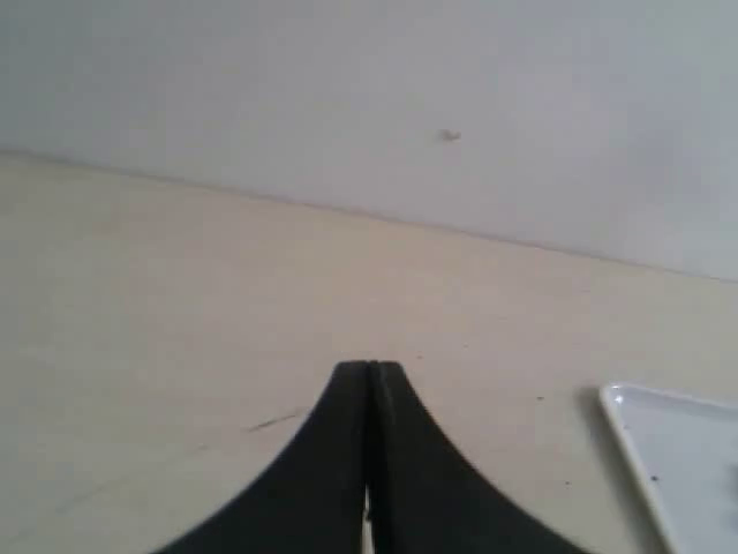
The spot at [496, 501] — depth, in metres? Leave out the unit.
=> 0.071
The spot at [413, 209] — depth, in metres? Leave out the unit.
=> 0.700
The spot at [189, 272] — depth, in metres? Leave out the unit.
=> 0.517
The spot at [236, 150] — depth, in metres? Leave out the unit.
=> 0.654
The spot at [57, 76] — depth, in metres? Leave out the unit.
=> 0.611
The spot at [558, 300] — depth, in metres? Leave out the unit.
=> 0.615
